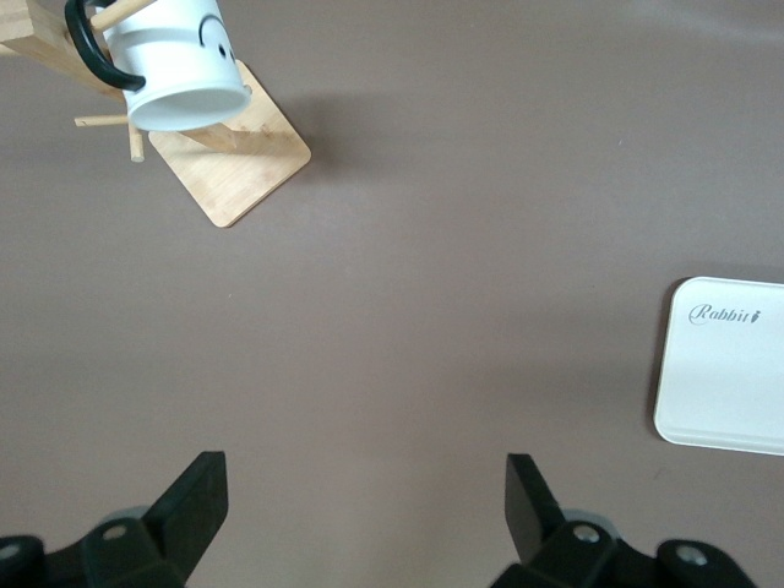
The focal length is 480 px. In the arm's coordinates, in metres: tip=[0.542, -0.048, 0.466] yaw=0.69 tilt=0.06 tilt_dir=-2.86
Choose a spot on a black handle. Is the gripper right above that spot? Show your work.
Black handle: pixel (77, 21)
Spot straight below the gripper: (410, 323)
Error right in the image ≈ -0.195 m
Error up in the image ≈ 0.234 m
Image right, in the arm's axes = (cos(yaw), sin(yaw)) = (cos(0.69), sin(0.69)) = (0.771, 0.637)
Image up, in the arm's axes = (-sin(yaw), cos(yaw)) = (-0.637, 0.771)
Move = error right * image right + error up * image up = -0.195 * (0.771, 0.637) + 0.234 * (-0.637, 0.771) = (-0.299, 0.056) m
New position = tip + move = (0.542, -0.048) + (-0.299, 0.056) = (0.243, 0.008) m
Distance to move = sqrt((-0.299)^2 + 0.056^2) = 0.304 m
Lined up (within 0.02 m)? 0.304 >= 0.02, so no
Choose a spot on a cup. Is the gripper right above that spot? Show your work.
Cup: pixel (175, 72)
Spot straight below the gripper: (410, 323)
Error right in the image ≈ -0.149 m
Error up in the image ≈ 0.212 m
Image right, in the arm's axes = (cos(yaw), sin(yaw)) = (cos(0.69), sin(0.69)) = (0.771, 0.637)
Image up, in the arm's axes = (-sin(yaw), cos(yaw)) = (-0.637, 0.771)
Move = error right * image right + error up * image up = -0.149 * (0.771, 0.637) + 0.212 * (-0.637, 0.771) = (-0.250, 0.069) m
New position = tip + move = (0.542, -0.048) + (-0.250, 0.069) = (0.292, 0.021) m
Distance to move = sqrt((-0.250)^2 + 0.069^2) = 0.259 m
Lined up (within 0.02 m)? 0.259 >= 0.02, so no
